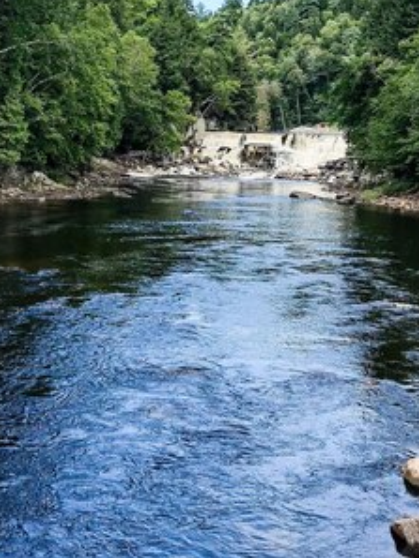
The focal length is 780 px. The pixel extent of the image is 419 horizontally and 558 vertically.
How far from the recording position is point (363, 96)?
212 feet

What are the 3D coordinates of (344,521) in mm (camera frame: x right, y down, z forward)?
(1625, 2897, 10208)

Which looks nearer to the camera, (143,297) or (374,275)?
(143,297)

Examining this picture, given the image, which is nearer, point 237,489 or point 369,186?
point 237,489

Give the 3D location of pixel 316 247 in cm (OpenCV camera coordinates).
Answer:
(425, -134, 3170)

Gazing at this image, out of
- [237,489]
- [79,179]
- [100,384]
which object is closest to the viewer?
[237,489]

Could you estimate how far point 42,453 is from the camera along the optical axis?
11359 mm

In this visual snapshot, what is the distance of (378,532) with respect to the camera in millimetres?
9978

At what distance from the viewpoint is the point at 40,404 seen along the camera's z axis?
13149 mm

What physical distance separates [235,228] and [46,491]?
88.1ft

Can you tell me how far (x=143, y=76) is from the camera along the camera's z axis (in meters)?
75.7

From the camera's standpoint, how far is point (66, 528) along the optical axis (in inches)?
376

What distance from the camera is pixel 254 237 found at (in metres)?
33.6

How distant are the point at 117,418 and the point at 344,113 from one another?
57.4 meters

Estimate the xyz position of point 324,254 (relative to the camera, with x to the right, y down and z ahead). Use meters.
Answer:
(4.27, -0.98, 29.83)

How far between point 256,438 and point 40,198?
36.7 metres

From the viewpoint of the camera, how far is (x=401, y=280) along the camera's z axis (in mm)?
25126

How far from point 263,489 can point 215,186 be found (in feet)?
178

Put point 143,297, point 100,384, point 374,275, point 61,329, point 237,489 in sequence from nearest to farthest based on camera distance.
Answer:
point 237,489 → point 100,384 → point 61,329 → point 143,297 → point 374,275

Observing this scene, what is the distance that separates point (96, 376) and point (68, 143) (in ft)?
141

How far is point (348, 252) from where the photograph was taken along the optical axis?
3053cm

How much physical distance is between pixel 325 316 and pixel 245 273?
559 centimetres
